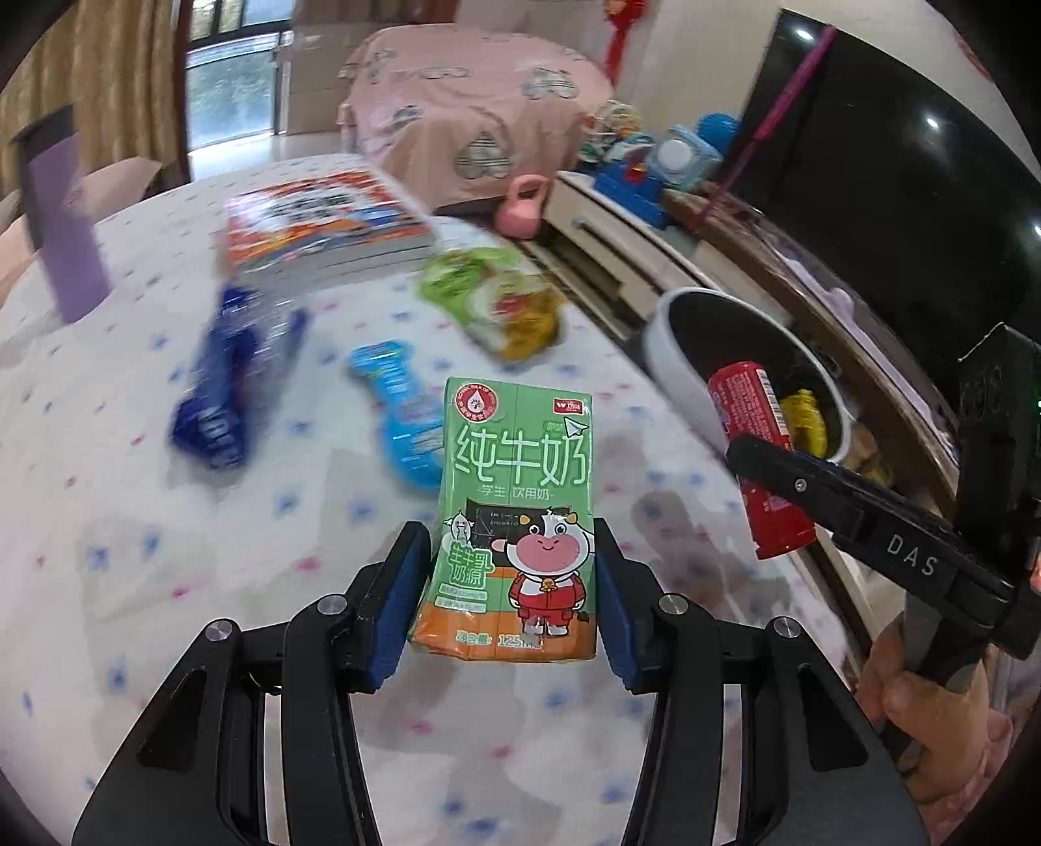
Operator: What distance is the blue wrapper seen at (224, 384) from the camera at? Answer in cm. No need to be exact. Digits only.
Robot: 15
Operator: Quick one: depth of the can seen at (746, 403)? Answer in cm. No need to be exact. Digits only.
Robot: 16
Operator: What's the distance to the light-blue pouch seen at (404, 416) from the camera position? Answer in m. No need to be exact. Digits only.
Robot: 0.19
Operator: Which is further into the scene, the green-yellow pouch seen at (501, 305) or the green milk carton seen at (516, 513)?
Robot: green-yellow pouch
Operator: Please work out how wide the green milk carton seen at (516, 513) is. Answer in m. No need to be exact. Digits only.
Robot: 0.04
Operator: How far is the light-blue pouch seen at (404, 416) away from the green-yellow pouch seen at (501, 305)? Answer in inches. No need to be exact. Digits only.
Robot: 4
